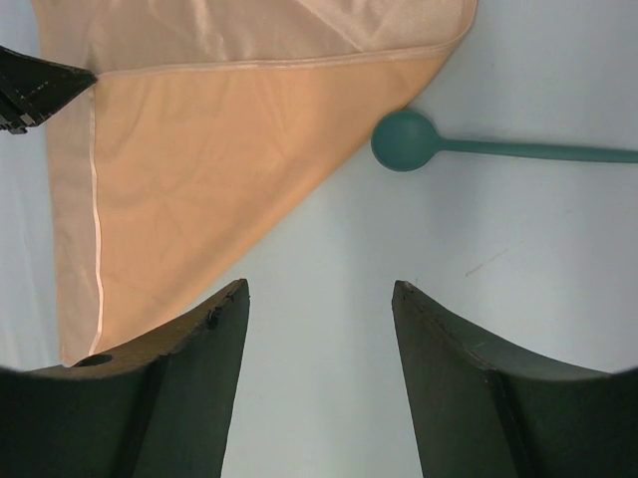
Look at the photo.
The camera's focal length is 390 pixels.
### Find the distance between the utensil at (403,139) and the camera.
26.9 cm.

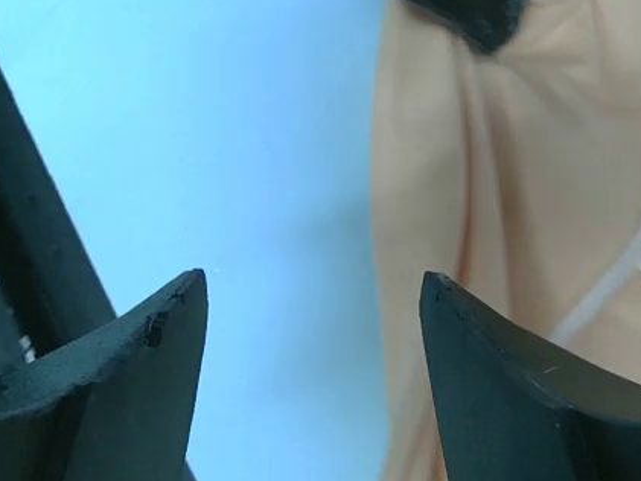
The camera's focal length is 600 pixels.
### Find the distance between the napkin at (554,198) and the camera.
22.0 cm.

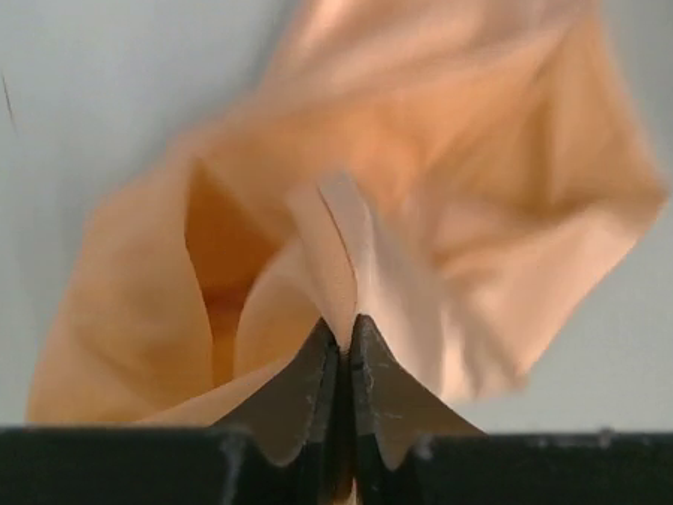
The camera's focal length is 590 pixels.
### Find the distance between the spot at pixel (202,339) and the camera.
23.8 cm.

